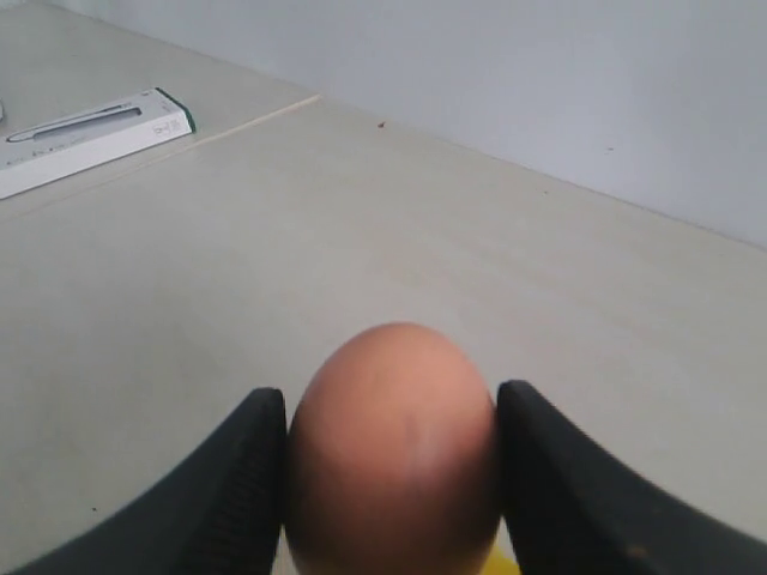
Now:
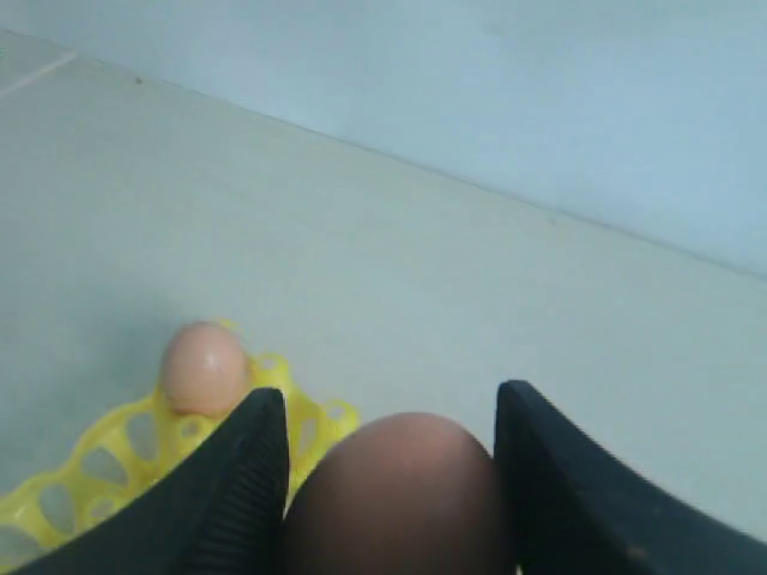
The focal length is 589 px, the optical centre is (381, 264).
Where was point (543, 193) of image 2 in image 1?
out of view
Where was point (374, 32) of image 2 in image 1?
[747, 41]
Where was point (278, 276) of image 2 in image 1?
[551, 383]
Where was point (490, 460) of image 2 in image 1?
on the gripper
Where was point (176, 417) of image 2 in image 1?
out of view
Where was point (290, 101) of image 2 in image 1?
[565, 146]
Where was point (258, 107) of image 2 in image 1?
[514, 154]
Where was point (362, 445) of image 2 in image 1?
moved
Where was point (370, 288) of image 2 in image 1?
[719, 434]
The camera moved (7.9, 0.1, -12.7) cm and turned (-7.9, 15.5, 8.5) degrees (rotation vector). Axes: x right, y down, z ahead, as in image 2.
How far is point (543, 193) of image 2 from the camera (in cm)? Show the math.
Match in image 1: out of view, so can't triangulate
Depth by eye ≈ 42.7 cm
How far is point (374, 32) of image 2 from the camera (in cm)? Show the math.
Match in image 1: (747, 41)
Lens distortion: small
Without the rotation = (747, 41) rotated by (7.9, -15.5, -8.5) degrees = (531, -65)
Shift in x = 531 - 374 = 157 px
Pixels from centre = 531 - 381 = 150 px
Depth = (focal length * move right - pixels from centre * move ahead) / shift = (589 * 7.9 - 150 * (-12.7)) / 157 = (4653.1 - (-1905)) / 157 = 6558.1 / 157 = 41.8 cm
